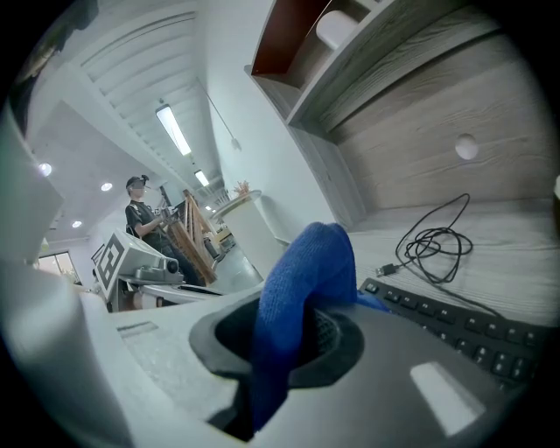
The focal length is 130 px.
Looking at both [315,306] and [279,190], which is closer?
[315,306]

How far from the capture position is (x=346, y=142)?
32.1cm

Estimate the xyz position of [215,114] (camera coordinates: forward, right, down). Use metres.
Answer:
(1.236, -0.798, -1.336)

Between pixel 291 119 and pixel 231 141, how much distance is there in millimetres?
1304

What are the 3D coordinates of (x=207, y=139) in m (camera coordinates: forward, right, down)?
(2.413, -1.626, -1.865)

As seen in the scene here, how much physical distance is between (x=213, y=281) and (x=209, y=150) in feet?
9.902

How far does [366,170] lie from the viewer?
323mm

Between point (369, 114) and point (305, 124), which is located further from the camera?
point (305, 124)

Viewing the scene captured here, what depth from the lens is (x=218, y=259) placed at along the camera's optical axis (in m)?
3.113

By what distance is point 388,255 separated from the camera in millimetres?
190

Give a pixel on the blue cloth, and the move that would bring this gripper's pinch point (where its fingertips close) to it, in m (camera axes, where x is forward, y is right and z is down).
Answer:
(306, 281), offset (-0.029, 0.023, -0.017)

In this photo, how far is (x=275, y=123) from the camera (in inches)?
23.77

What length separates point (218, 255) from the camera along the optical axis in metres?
3.196

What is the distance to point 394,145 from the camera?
0.225 meters

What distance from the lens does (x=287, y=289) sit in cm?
7.1

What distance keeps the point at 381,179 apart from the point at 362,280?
0.919ft

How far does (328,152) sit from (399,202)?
24.1 cm

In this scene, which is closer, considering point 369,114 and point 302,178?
point 369,114
